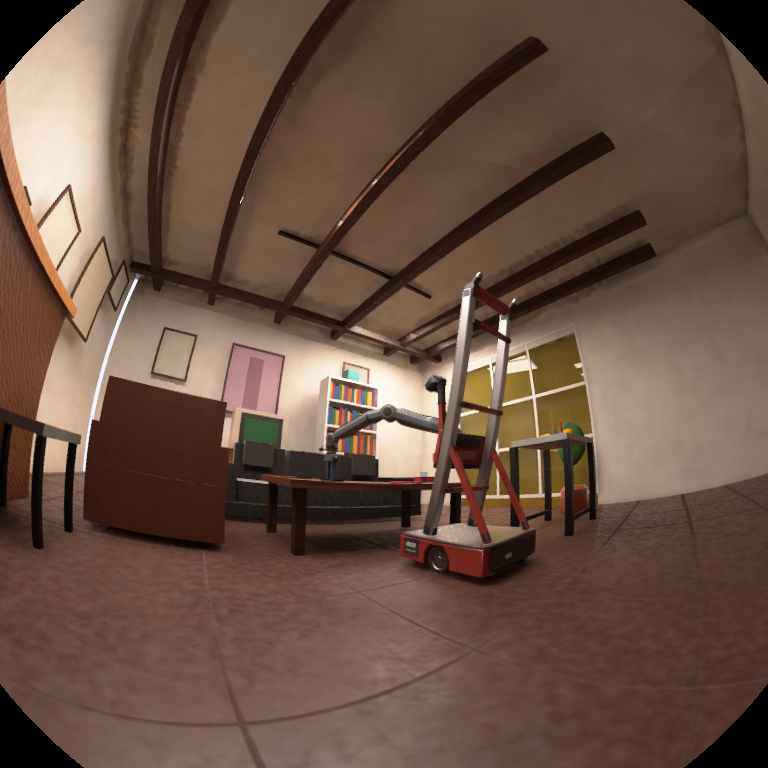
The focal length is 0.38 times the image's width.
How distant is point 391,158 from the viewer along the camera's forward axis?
2.10 meters

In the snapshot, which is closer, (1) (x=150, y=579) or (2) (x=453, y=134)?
(1) (x=150, y=579)

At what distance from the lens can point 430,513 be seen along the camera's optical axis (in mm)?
1436

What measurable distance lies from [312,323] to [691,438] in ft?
20.05

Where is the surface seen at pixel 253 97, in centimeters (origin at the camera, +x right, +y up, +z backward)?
(-108.5, 238.2, -142.8)

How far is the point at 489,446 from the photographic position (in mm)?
1666

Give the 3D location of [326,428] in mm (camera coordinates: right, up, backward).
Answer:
(-850, -658, -4257)

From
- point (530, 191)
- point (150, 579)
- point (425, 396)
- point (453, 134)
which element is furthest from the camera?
point (425, 396)

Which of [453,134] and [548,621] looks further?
[453,134]

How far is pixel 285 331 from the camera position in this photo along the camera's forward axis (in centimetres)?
489.6

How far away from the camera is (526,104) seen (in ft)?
4.70

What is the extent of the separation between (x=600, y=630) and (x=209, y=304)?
17.649 ft

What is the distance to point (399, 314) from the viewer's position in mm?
4880

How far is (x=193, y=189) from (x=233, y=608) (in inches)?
143.30

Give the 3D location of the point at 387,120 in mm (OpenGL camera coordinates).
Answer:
(30, 2232, -1782)

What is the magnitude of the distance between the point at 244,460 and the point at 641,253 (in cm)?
560.1

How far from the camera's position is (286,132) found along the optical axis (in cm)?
183.6

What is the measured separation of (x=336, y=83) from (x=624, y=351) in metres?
4.40

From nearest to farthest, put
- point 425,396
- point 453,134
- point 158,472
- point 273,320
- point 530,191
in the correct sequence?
point 158,472, point 453,134, point 530,191, point 273,320, point 425,396

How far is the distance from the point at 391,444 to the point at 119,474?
4867 mm

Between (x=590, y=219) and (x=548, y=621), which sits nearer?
(x=548, y=621)

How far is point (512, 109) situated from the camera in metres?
1.51

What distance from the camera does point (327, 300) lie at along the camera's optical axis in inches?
177.57
